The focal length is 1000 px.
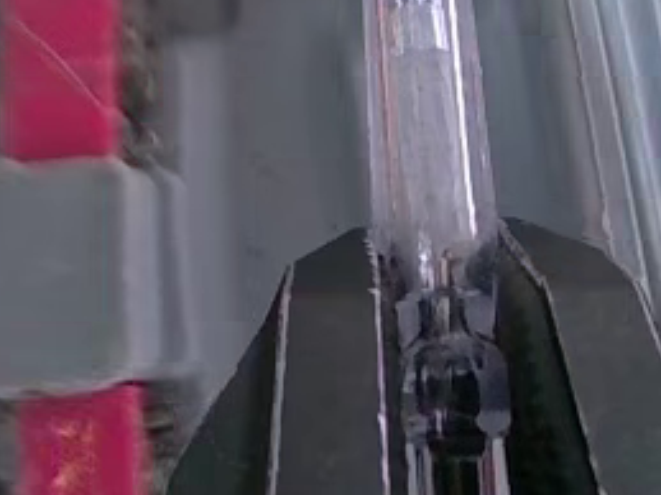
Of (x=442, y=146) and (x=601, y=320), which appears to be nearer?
(x=601, y=320)

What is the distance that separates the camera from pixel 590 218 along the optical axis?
0.13 metres

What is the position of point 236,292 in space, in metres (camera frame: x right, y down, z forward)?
(-0.013, 0.006, 0.142)

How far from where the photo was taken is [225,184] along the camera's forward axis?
14.5cm

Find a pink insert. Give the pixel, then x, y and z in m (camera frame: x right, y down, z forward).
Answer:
(62, 75), at (-0.038, -0.025, 0.140)

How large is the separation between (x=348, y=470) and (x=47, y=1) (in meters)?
0.10

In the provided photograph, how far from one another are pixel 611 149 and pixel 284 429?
83 mm

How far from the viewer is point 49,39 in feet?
0.46

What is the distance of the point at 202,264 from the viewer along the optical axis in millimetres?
142

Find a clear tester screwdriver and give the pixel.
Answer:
[427, 75]

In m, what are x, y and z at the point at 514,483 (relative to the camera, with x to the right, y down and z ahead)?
(0.014, 0.018, 0.078)

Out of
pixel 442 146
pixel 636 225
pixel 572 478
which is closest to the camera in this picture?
pixel 572 478

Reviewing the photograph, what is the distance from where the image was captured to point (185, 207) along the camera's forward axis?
14.3 cm

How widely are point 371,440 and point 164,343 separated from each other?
77 millimetres

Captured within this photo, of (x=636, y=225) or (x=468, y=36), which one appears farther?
(x=636, y=225)

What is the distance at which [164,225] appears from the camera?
139mm

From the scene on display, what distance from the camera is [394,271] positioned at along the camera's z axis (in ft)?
0.31

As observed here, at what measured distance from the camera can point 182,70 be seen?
0.487ft
